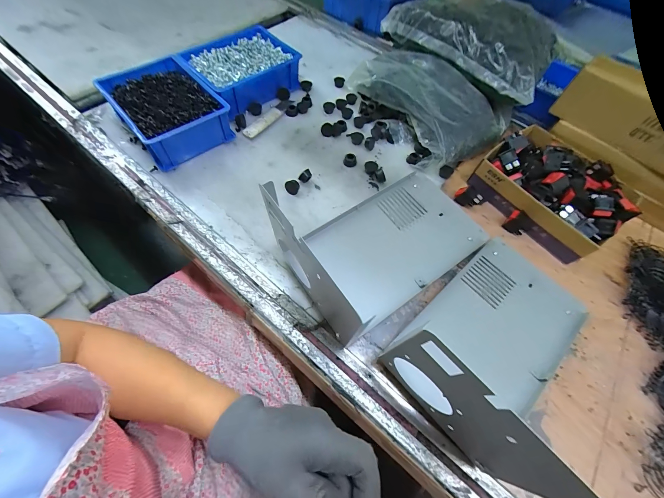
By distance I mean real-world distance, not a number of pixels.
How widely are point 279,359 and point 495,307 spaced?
31.7 cm

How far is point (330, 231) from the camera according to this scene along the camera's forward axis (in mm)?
420

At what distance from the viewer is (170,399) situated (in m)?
0.260

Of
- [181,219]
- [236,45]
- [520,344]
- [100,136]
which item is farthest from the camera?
[236,45]

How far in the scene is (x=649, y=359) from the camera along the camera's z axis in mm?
381

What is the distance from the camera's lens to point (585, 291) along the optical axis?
0.422m

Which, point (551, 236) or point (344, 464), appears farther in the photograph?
point (551, 236)

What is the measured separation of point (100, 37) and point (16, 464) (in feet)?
2.507

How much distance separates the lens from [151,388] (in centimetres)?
26.4

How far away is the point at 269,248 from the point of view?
0.416m

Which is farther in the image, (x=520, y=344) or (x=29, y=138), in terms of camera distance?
(x=29, y=138)

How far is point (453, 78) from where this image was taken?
52.0 cm

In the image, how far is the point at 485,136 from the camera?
0.515 meters

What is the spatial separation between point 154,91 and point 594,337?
2.501 ft

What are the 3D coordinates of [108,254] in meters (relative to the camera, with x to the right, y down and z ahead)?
(-0.892, 0.022, 1.132)

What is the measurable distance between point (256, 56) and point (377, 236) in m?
0.454

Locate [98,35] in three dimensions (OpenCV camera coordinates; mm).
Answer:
(-483, -442, 586)

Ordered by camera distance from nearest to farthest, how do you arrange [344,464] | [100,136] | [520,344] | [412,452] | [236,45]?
[344,464], [412,452], [520,344], [100,136], [236,45]

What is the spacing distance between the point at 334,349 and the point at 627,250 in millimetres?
497

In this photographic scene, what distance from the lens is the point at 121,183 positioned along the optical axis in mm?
455

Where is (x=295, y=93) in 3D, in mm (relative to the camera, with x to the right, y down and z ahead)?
(-78, -328, 596)

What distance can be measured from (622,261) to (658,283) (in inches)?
2.11

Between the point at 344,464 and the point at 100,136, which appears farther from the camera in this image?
the point at 100,136
